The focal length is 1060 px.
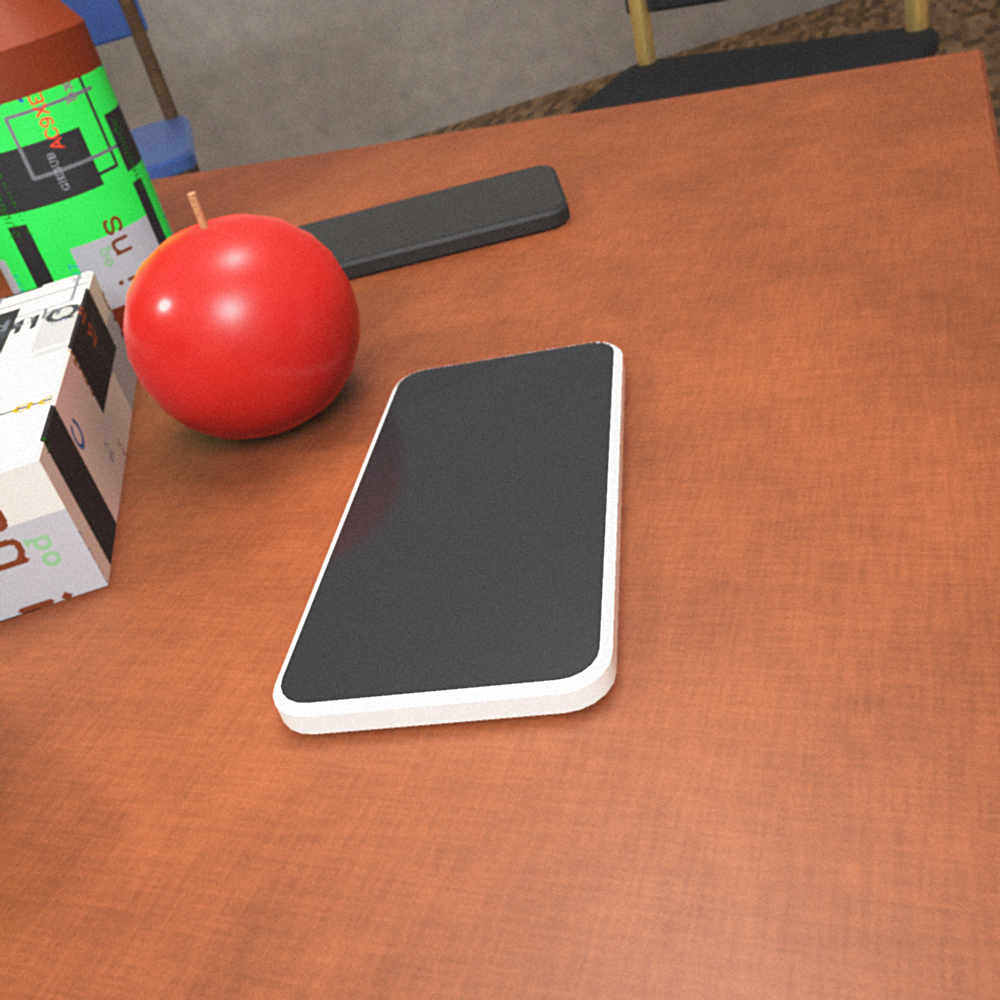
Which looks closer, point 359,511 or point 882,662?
point 882,662

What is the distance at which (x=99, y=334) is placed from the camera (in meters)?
0.360

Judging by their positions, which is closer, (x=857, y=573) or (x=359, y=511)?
(x=857, y=573)

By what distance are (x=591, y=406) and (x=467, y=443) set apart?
0.034m

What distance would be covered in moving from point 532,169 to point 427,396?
205 mm

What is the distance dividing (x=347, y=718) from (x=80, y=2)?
7.109 ft

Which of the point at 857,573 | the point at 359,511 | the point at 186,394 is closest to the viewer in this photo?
the point at 857,573

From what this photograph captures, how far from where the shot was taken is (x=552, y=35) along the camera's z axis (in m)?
3.447

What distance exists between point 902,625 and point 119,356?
288 millimetres

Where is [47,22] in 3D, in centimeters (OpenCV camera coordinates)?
(-16.4, -17.3, 38.3)

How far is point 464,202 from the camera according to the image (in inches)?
17.95

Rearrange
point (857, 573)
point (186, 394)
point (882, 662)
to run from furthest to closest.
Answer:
point (186, 394), point (857, 573), point (882, 662)

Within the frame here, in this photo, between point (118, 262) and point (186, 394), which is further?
point (118, 262)

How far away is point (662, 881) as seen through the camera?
6.55 inches

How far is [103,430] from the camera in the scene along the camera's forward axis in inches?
12.75

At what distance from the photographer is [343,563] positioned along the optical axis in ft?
0.809

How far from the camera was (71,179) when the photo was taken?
15.70 inches

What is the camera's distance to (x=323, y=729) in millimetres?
210

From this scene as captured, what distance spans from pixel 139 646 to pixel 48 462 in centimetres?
5.3

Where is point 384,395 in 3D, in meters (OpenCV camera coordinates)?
(-0.037, -0.033, 0.335)

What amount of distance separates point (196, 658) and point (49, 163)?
24.1 centimetres

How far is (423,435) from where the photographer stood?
11.40 inches

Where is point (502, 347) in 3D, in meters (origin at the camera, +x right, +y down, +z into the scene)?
(0.001, -0.050, 0.345)
